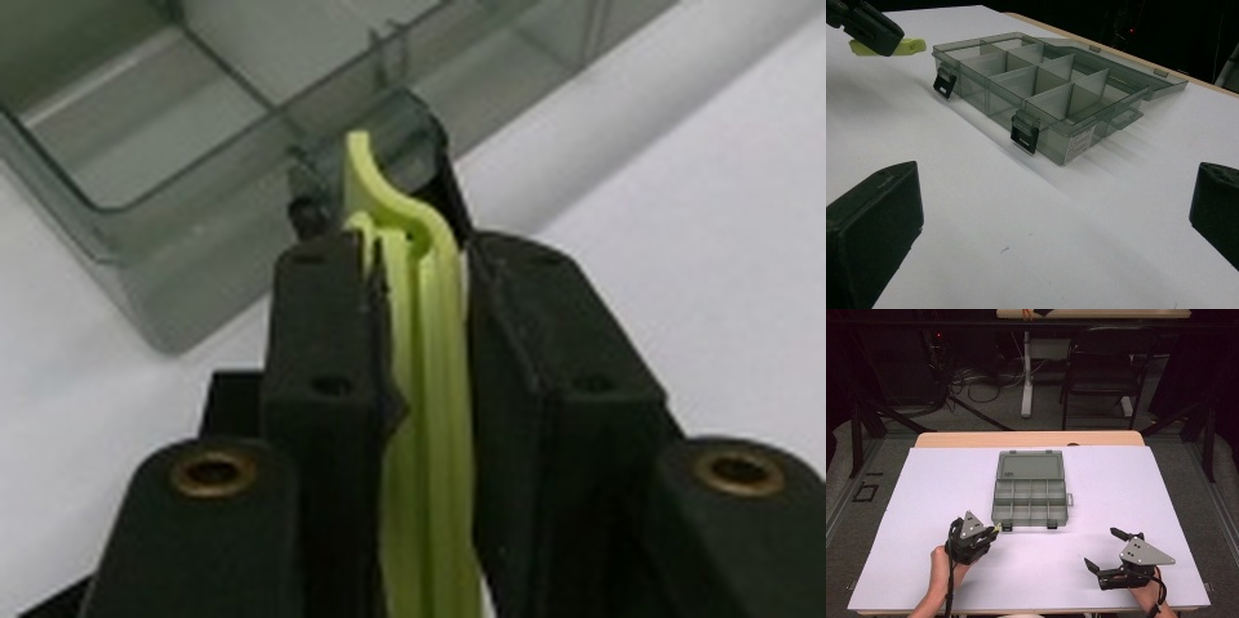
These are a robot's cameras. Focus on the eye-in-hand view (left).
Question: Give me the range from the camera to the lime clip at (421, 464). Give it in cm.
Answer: 9.3 cm from the camera.

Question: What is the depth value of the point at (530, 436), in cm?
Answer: 8.0 cm from the camera.

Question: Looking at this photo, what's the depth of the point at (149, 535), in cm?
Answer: Roughly 6.4 cm from the viewpoint.

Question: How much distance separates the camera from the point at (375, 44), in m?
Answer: Roughly 0.145 m.

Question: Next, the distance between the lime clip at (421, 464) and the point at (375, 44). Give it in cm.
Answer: About 7.3 cm apart.

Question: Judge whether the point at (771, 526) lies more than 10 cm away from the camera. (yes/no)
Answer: no

